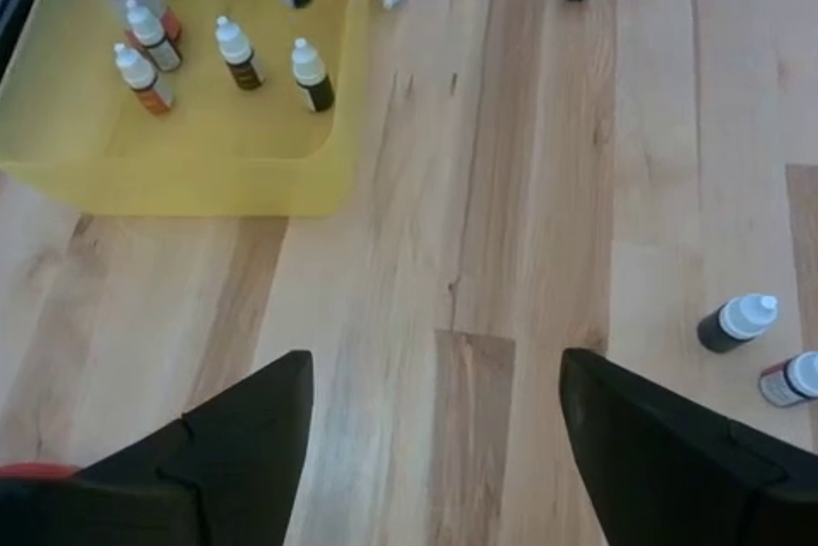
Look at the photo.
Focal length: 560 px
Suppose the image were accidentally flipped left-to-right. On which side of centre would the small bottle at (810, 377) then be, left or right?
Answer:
left
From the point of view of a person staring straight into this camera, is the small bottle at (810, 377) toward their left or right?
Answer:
left
